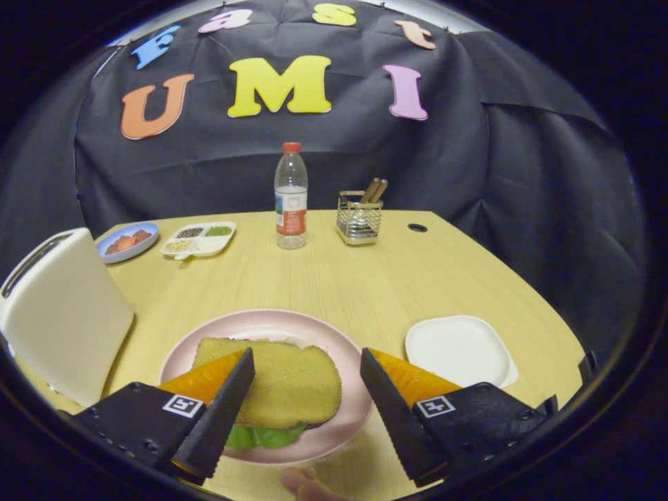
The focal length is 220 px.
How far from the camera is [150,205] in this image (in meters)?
0.60

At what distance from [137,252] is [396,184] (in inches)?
34.70

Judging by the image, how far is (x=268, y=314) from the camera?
23.4 centimetres

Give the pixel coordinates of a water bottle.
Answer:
(291, 198)

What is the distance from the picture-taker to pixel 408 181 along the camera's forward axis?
2.709 ft

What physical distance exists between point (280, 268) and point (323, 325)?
0.18m

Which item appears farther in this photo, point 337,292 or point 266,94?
point 266,94

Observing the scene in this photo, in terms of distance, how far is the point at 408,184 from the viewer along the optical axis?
833 millimetres

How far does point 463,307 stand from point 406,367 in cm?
26.0

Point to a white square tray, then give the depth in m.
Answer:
(459, 348), 0.228 m

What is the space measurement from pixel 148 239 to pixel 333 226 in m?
0.46

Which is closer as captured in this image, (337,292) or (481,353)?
(481,353)

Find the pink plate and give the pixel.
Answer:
(351, 362)

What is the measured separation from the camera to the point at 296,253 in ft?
1.42

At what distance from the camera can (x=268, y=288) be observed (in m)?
0.33

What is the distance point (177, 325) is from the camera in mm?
228

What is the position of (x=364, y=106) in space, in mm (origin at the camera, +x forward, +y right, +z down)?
(642, 122, -593)

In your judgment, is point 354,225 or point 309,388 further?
point 354,225

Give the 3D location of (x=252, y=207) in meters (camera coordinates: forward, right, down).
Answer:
(0.728, -0.277, -0.171)

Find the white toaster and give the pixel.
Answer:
(62, 313)

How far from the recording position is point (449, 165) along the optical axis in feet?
2.58
